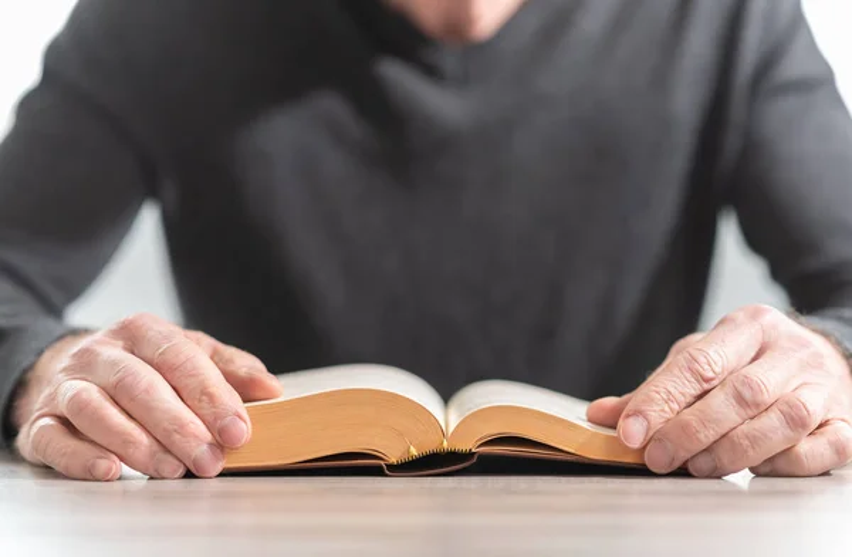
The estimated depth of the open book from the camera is 97.1 centimetres.
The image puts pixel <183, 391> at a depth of 97.4 centimetres.
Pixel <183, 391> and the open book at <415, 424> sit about 14.8 centimetres from each other.
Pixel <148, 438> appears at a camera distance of 96.9 centimetres.
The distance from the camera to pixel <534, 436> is 96.6 centimetres.
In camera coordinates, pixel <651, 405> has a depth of 97.3 centimetres.
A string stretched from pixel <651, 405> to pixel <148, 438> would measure 31.7 centimetres.
